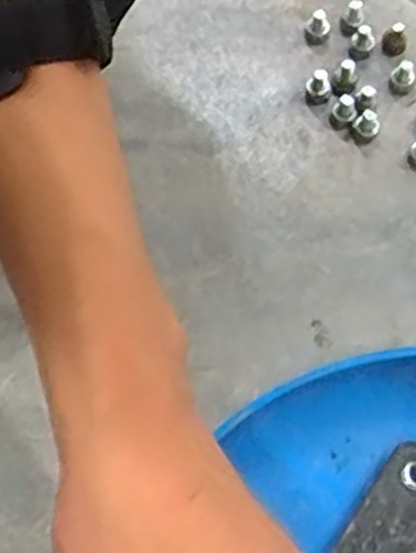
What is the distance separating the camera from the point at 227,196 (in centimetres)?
40.3

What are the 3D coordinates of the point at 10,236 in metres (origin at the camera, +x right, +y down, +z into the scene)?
(-0.058, -0.012, 0.228)

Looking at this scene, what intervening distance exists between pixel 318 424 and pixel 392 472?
0.121 feet

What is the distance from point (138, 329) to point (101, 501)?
4.8cm

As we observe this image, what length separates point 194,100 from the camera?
1.422 ft

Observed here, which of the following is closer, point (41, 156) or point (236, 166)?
point (41, 156)

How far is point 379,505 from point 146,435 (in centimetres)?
12.9

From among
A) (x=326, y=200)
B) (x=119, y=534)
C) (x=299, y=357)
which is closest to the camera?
(x=119, y=534)

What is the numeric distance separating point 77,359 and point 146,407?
24 mm

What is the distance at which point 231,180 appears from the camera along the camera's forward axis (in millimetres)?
408

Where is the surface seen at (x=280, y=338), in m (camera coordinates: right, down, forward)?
(0.035, 0.029, 0.368)

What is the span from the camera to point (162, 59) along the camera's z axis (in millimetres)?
445

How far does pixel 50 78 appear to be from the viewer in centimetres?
22.5

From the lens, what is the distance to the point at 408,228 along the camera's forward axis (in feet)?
1.285

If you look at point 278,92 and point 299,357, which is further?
point 278,92

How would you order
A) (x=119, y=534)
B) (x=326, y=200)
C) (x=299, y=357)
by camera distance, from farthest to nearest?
(x=326, y=200) → (x=299, y=357) → (x=119, y=534)

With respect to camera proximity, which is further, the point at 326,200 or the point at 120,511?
the point at 326,200

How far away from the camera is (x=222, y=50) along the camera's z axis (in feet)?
1.471

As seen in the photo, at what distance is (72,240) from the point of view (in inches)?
8.58

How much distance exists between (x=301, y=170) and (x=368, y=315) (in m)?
0.089

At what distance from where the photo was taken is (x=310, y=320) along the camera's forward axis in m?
0.369

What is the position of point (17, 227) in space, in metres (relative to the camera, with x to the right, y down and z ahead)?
(-0.054, -0.014, 0.223)
